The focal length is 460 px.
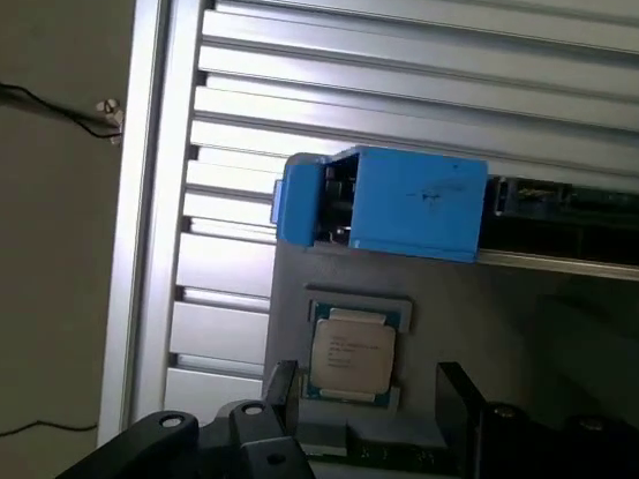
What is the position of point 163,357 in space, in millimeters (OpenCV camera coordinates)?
(-88, 66, 257)

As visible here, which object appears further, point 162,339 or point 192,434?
point 162,339

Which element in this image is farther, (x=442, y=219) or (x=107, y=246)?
(x=107, y=246)

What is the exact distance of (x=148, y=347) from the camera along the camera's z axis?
25.7cm

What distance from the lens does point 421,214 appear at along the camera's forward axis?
88 millimetres

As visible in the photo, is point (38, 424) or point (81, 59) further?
point (38, 424)

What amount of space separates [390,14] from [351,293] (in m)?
0.148

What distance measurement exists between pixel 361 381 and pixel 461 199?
0.167 meters

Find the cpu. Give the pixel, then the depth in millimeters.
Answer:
(354, 353), 232 millimeters

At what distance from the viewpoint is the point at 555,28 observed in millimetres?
234

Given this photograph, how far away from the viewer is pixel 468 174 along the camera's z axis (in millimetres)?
88

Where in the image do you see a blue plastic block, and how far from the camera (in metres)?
(413, 206), 0.088 metres

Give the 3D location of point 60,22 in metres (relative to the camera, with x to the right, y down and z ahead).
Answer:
(-0.595, -0.499, 1.053)

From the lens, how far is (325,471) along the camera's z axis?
250 mm

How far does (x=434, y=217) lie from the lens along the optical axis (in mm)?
88

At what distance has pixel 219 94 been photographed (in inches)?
9.62

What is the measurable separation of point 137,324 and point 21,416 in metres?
1.159

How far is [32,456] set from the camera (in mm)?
1146

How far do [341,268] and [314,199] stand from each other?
16.0 centimetres
